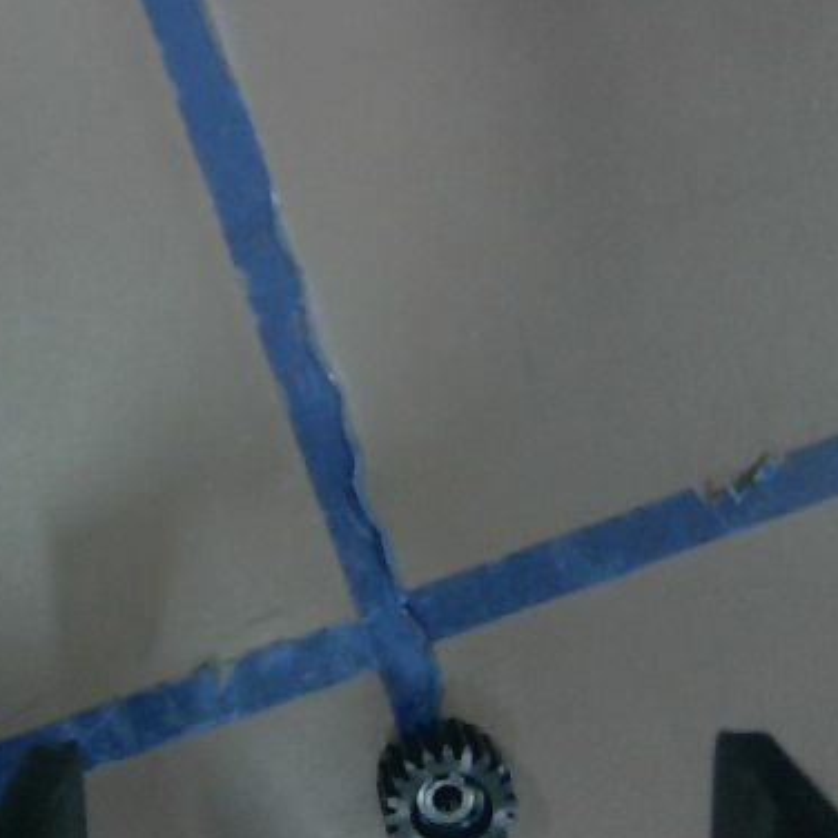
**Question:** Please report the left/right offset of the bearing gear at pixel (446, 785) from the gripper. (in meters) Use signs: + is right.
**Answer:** +0.01

